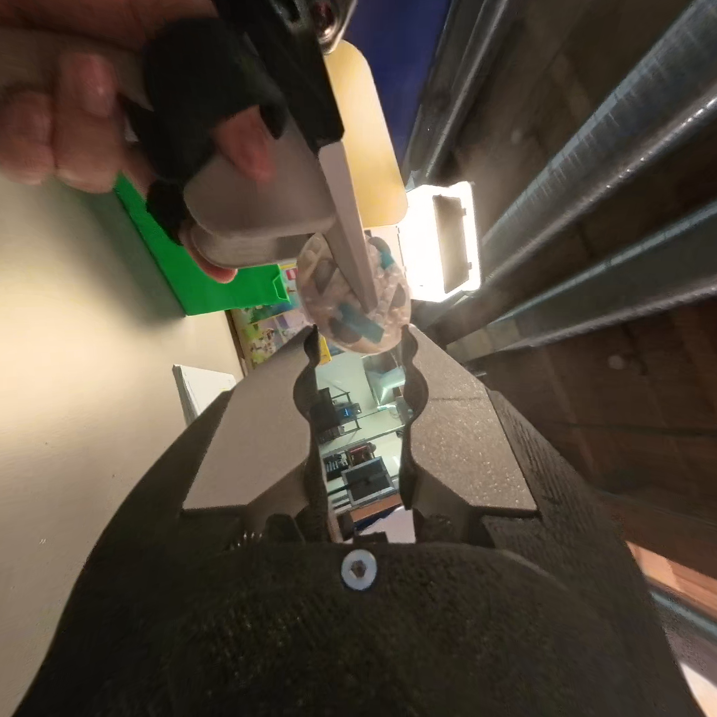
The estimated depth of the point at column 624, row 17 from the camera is 1.79 metres.
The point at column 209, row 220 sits 0.10 metres from the camera.
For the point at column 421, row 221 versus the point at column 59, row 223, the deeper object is the point at column 421, row 221.
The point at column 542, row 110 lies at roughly 2.43 metres from the camera.
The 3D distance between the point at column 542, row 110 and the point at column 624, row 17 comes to 0.65 metres.
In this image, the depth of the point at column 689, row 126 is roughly 1.37 metres.
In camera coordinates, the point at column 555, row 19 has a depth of 2.03 metres.
